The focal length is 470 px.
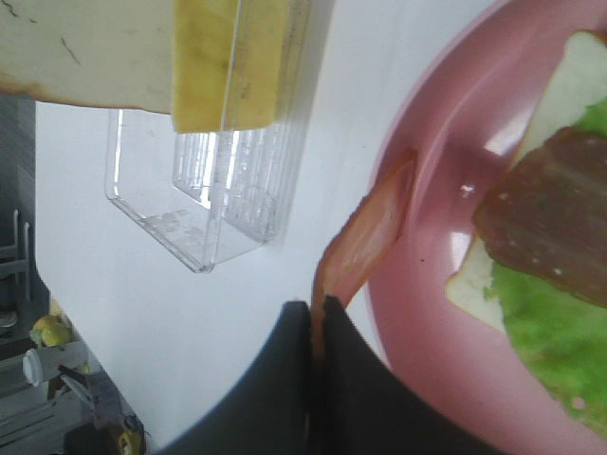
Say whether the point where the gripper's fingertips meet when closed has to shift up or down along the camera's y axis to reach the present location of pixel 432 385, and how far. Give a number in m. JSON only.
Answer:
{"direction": "down", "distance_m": 0.043}

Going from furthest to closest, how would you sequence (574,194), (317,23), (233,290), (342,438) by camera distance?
(233,290)
(317,23)
(574,194)
(342,438)

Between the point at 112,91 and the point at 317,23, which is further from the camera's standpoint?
the point at 112,91

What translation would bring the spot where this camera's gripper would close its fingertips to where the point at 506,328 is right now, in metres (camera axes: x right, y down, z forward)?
(0.071, 0.010, 0.046)

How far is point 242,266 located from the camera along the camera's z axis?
1.073 feet

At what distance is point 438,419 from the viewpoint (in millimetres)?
68

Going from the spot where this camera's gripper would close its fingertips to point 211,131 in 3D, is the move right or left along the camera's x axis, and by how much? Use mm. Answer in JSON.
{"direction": "left", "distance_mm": 46}

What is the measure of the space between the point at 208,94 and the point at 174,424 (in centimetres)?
32.4

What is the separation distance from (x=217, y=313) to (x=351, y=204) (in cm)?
15.8

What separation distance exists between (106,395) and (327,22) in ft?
3.437

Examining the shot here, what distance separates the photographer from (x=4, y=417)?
115.6cm

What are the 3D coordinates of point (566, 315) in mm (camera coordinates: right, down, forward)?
(83, 33, 151)

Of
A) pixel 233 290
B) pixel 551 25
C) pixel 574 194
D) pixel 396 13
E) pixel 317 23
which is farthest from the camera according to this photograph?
pixel 233 290

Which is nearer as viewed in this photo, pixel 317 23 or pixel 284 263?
pixel 317 23

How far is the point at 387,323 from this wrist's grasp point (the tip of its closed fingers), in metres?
0.094

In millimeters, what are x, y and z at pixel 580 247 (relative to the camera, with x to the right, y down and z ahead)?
(79, 11, 136)

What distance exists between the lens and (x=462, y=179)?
0.196 m

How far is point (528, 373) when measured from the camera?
0.184 m

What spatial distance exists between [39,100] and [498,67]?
0.807 feet

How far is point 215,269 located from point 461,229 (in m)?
0.204

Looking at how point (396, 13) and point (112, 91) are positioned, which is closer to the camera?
point (396, 13)

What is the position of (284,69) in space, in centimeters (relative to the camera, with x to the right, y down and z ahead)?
(-1.1, -7.8, 26.3)

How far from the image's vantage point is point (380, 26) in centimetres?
22.8

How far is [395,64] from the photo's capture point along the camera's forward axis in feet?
0.740

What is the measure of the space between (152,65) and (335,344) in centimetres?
27.0

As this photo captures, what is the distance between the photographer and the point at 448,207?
0.662ft

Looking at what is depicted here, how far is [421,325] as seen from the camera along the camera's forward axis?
0.684 feet
